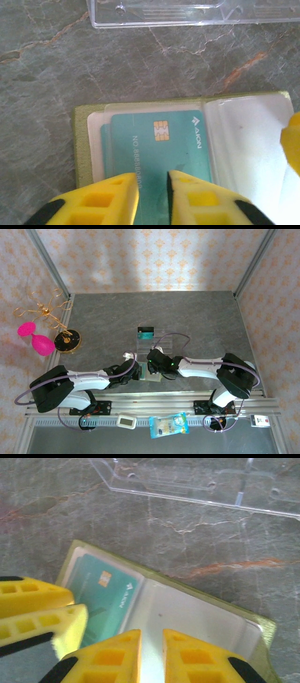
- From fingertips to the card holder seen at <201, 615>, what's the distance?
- 3.6 centimeters.
